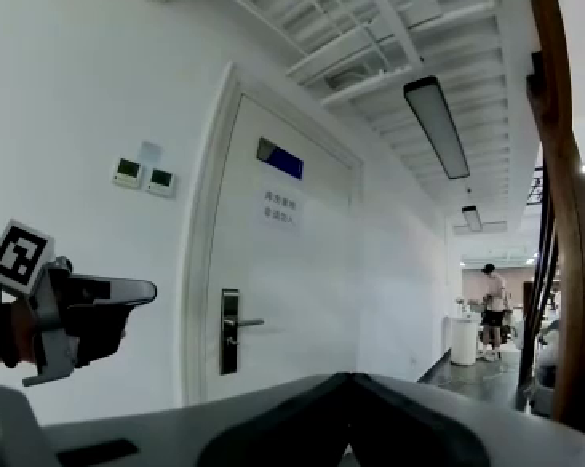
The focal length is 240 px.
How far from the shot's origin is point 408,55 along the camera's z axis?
0.960 meters

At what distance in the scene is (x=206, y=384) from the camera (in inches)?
31.72

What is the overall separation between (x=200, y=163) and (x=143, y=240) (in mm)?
339

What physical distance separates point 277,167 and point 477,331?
3666 mm

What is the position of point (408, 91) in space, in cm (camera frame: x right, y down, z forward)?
(58.9, -79.9, 113.9)

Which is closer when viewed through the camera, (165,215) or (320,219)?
(165,215)

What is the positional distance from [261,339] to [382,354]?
1190 mm

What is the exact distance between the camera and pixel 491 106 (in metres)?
1.345

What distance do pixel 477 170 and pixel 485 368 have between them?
2.736 m

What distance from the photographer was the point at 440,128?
132.4cm

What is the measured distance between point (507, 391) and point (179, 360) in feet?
9.999

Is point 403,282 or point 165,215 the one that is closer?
point 165,215

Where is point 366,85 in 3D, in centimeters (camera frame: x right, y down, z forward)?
(38.1, -85.6, 124.1)

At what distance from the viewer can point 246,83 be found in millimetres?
1096

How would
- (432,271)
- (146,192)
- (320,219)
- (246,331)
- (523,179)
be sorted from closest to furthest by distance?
1. (146,192)
2. (246,331)
3. (320,219)
4. (523,179)
5. (432,271)

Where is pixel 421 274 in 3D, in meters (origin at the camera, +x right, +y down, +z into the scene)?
(1.456, 0.454, 2.459)

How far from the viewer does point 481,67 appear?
109.3 cm

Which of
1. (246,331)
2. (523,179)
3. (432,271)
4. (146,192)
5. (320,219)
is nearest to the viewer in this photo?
(146,192)

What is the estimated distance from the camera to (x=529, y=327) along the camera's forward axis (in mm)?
1637

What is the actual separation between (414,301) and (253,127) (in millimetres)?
2210

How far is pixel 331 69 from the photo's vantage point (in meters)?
1.208

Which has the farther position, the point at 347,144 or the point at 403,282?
the point at 403,282

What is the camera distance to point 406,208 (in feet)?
7.630
